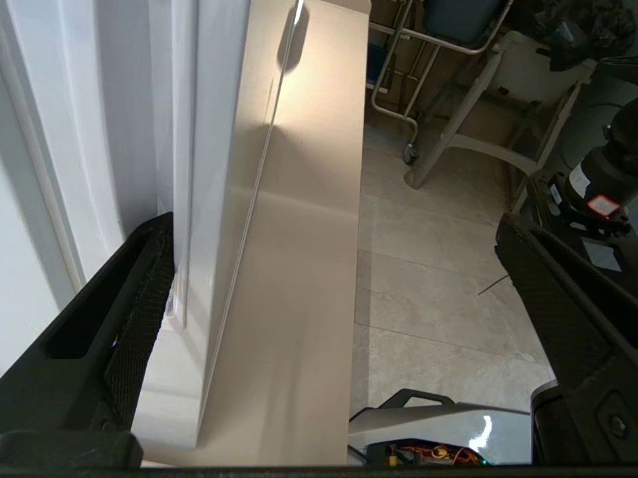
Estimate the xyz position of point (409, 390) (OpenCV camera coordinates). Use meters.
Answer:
(0.260, 0.443, 1.277)

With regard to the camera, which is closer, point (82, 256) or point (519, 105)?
point (82, 256)

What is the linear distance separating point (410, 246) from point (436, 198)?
0.393 meters

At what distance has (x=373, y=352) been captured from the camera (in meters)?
1.497

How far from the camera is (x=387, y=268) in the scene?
175.0 cm

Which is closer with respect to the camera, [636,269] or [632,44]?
[636,269]

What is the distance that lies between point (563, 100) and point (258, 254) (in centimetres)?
184.0

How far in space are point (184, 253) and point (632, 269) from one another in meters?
0.669

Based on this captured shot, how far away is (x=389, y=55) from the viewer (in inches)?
71.32

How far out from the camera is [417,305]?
5.545 feet

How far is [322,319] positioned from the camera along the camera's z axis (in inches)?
14.89

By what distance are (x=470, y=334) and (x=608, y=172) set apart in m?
1.186

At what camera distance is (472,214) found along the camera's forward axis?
2151 mm

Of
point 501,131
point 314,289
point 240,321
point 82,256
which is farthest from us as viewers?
point 501,131

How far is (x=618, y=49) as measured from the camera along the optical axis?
154.0cm

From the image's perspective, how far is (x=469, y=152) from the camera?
247.9 centimetres

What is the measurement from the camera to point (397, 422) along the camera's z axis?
1.124 meters

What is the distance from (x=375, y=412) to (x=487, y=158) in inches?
70.60

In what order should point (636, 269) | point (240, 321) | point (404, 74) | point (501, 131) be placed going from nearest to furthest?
point (240, 321) < point (636, 269) < point (404, 74) < point (501, 131)

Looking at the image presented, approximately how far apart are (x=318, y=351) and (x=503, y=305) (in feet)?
5.514

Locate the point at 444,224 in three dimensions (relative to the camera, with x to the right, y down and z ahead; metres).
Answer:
(0.575, -0.068, 2.039)

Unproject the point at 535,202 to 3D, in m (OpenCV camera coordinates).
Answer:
(0.322, -0.055, 0.664)
